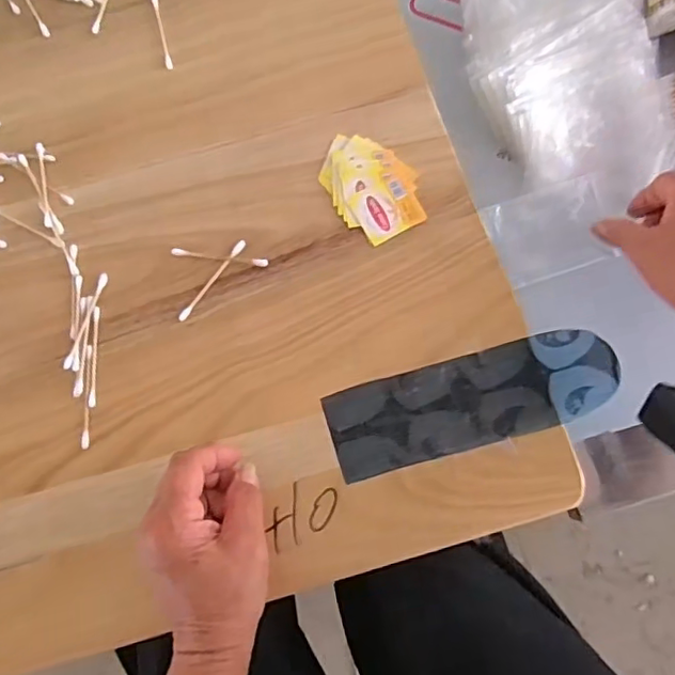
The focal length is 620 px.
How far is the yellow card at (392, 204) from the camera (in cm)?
44.9
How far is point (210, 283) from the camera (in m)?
0.441
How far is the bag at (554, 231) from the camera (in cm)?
47.9
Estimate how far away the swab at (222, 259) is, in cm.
44.8
